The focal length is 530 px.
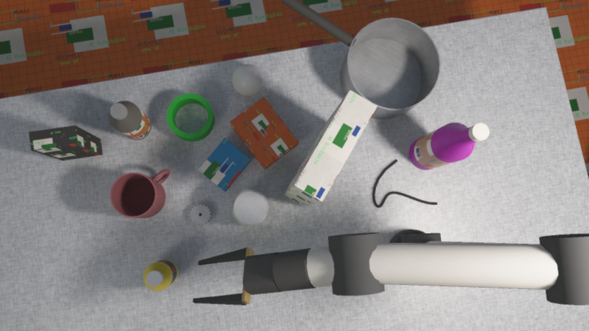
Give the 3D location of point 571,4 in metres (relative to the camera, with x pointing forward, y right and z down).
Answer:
(1.962, 1.031, -0.601)

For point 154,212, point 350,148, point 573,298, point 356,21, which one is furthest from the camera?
point 356,21

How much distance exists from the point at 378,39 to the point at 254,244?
0.55 metres

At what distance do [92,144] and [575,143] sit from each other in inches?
42.87

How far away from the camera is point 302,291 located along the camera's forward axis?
115.7cm

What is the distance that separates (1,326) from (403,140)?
95.5 cm

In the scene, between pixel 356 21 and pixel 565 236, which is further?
pixel 356 21

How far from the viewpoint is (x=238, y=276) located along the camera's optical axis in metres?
1.15

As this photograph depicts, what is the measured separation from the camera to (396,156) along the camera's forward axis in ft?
3.95

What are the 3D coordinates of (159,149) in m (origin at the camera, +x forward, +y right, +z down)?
(1.166, -0.299, -0.036)

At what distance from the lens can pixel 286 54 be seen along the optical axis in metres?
1.21

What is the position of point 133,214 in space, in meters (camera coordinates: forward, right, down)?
(1.129, -0.346, 0.105)

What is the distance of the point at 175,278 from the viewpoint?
1128mm

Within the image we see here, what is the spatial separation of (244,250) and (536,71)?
83.2 cm

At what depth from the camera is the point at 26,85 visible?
1781 mm

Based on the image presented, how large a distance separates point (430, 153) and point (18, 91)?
1416mm

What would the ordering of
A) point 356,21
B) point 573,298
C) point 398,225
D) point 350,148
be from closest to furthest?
point 573,298, point 350,148, point 398,225, point 356,21

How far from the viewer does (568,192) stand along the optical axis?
4.023ft

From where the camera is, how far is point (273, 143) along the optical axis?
3.742ft

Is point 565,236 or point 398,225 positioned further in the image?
point 398,225

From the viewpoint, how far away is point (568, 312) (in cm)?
119.7

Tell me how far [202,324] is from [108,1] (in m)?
1.23

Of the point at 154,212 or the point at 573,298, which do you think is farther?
the point at 154,212
